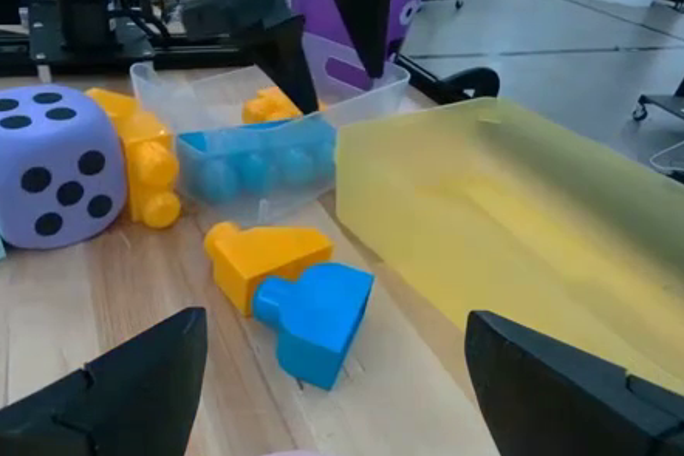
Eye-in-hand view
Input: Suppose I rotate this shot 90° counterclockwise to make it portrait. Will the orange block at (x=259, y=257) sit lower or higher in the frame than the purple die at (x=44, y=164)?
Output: higher
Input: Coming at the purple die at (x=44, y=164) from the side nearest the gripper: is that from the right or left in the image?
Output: right
